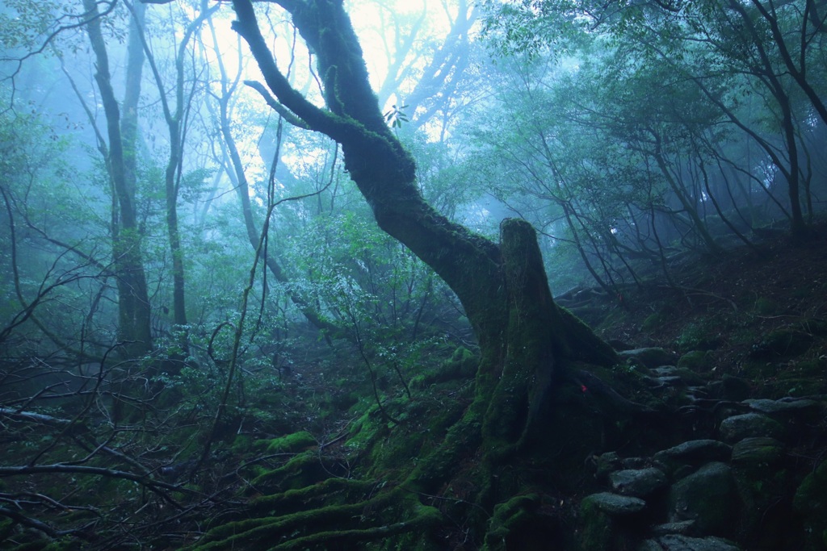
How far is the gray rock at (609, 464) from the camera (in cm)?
452.7
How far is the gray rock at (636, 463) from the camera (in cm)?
449.2
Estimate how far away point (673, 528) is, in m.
3.779
